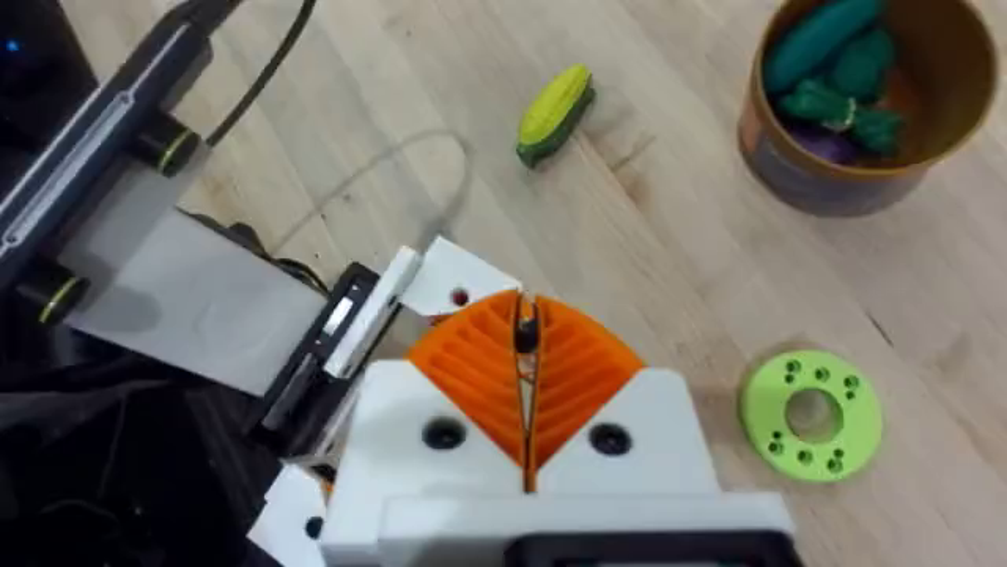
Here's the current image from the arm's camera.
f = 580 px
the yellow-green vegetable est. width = 0.04 m
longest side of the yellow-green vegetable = 0.09 m
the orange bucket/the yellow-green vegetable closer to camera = The orange bucket
